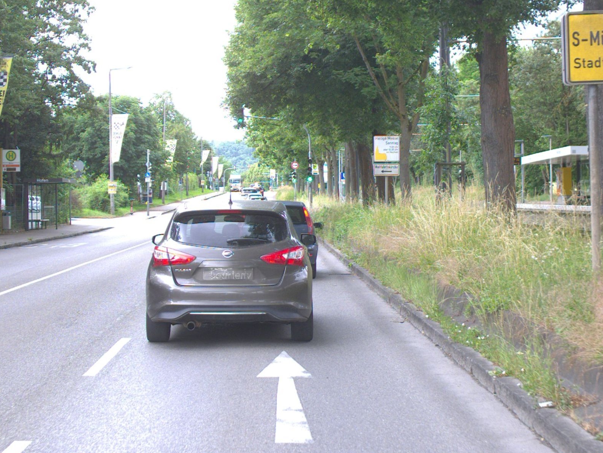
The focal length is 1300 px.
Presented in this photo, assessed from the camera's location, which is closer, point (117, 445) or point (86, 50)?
point (117, 445)

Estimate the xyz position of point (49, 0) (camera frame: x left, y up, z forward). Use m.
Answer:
(10.01, 8.90, 51.68)

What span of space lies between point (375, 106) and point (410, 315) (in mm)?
28996

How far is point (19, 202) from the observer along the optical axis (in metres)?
59.9

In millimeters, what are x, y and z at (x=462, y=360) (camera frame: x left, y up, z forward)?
(-1516, -1248, 12312)

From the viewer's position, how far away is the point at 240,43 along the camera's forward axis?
50176mm

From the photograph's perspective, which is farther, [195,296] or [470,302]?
[470,302]

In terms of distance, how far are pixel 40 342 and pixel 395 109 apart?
32.3 metres

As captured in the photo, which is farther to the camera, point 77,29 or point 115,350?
point 77,29

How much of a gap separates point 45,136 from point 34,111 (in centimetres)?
283

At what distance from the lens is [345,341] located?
14162mm

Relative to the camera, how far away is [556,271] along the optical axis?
12680 millimetres

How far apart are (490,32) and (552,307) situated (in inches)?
490

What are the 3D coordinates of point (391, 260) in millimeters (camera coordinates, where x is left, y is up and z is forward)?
(-1568, -576, 22624)

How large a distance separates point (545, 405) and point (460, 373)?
121 inches

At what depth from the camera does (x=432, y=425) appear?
8928 mm

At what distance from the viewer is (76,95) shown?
2425 inches

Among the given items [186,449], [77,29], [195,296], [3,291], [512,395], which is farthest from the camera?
[77,29]

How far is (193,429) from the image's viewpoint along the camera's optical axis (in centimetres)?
880

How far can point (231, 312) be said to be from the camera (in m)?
12.8

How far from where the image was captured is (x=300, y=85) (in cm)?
4807

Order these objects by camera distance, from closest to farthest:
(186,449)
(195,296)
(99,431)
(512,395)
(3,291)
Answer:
(186,449) → (99,431) → (512,395) → (195,296) → (3,291)

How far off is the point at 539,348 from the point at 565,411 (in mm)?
1000
